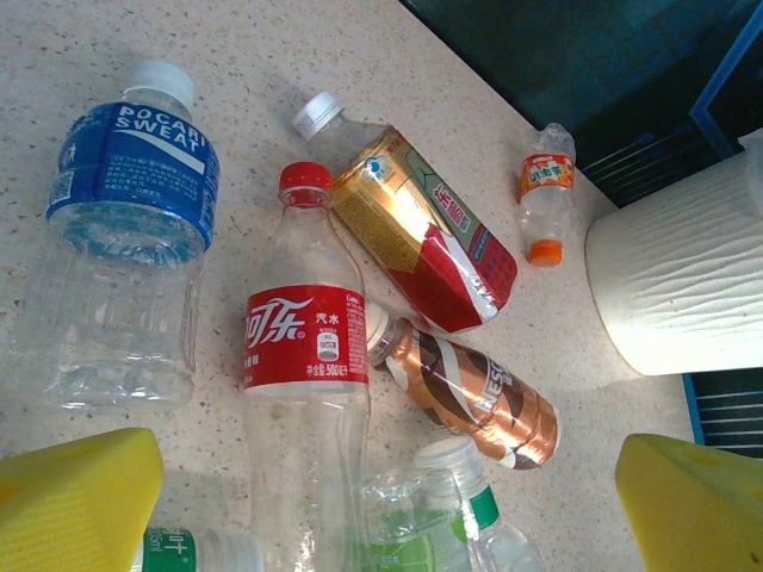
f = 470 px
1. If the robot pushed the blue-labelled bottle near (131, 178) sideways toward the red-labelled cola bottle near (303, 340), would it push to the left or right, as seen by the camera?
right
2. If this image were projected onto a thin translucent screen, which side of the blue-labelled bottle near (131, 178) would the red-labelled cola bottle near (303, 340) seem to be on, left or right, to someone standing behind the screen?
left
